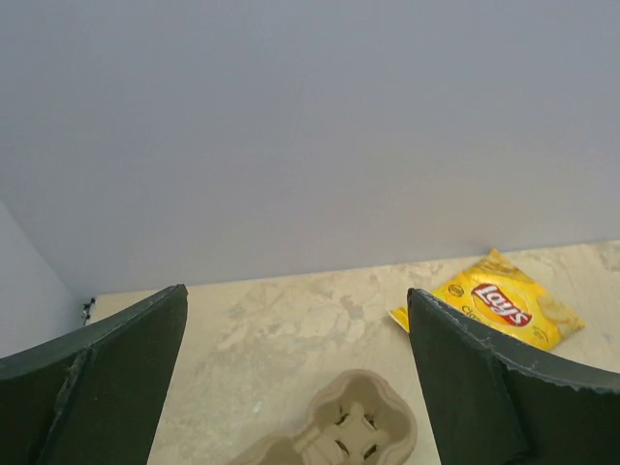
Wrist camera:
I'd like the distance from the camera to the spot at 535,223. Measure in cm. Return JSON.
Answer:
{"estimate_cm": 63.1}
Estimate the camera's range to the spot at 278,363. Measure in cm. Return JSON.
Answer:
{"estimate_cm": 52.1}
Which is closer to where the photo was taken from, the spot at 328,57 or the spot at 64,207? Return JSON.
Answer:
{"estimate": "spot at 328,57"}
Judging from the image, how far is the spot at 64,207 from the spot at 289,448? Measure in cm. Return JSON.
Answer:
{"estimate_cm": 40.1}
